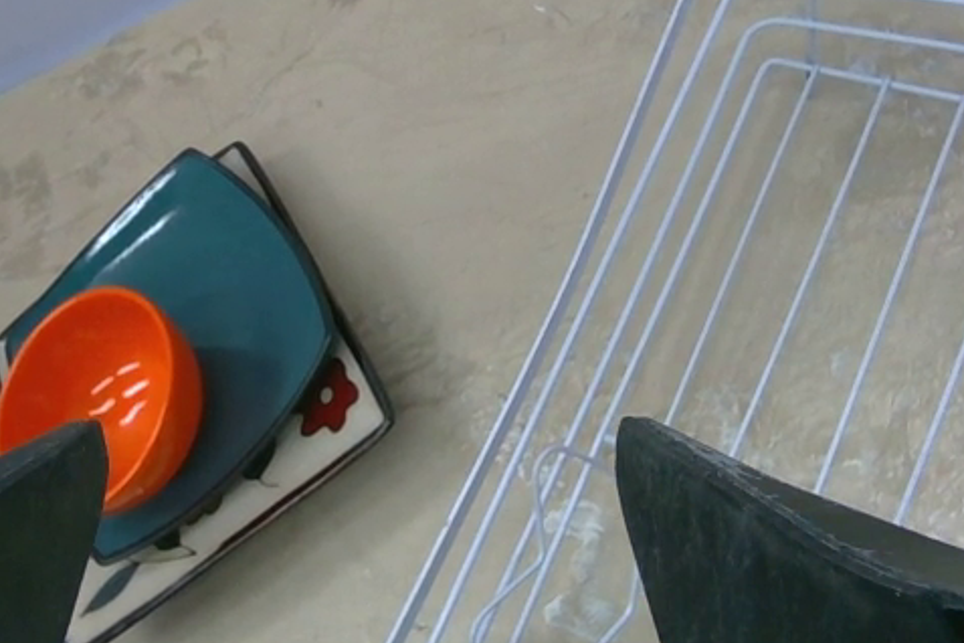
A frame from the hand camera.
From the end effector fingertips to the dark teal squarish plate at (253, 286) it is 13 in.
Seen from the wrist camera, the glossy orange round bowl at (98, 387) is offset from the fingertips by 5 in left.
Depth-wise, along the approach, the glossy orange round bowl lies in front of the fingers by 8 in.
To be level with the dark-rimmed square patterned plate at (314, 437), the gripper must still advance 6 in.
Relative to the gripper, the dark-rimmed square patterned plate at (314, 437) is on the left.
